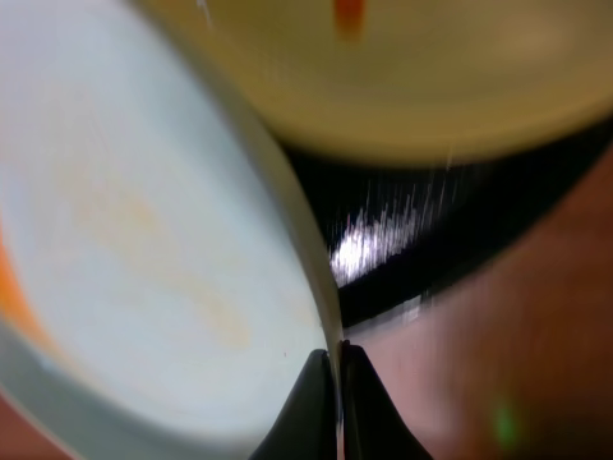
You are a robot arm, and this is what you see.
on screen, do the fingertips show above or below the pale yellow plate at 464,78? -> The fingertips appear below the pale yellow plate at 464,78 in the photo.
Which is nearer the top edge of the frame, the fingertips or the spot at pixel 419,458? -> The fingertips are nearer the top of the frame than the spot at pixel 419,458.
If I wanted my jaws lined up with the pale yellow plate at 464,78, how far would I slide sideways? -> The lateral move that lines the hand up with the pale yellow plate at 464,78 is 41 mm right.
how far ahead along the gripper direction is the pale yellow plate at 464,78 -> Depth-wise, along the approach, the pale yellow plate at 464,78 lies in front of the fingers by 60 mm.
